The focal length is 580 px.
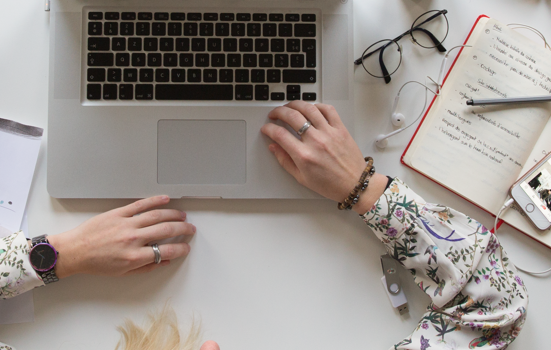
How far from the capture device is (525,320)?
0.96m

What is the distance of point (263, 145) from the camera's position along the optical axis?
892mm

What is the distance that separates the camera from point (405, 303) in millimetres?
934

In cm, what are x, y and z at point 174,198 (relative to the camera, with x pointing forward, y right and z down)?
(89, -16, 3)

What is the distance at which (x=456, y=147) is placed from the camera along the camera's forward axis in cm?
96

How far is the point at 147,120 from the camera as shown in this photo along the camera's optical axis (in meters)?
0.85

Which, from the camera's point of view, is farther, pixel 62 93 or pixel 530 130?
pixel 530 130

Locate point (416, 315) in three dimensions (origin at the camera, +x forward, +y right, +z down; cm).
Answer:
(95, 21, 21)

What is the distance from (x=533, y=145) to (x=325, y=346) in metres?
0.45

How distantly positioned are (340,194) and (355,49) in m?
0.24

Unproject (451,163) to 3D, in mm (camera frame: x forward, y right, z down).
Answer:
(958, 268, -23)

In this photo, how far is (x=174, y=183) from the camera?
87cm

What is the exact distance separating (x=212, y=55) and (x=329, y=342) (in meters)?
0.46

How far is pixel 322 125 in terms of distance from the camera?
34.6 inches

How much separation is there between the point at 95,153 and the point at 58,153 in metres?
0.05

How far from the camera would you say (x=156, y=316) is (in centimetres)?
88

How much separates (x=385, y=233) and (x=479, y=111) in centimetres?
25

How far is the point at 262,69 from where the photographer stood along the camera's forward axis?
886 mm

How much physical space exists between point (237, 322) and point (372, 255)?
0.23 m
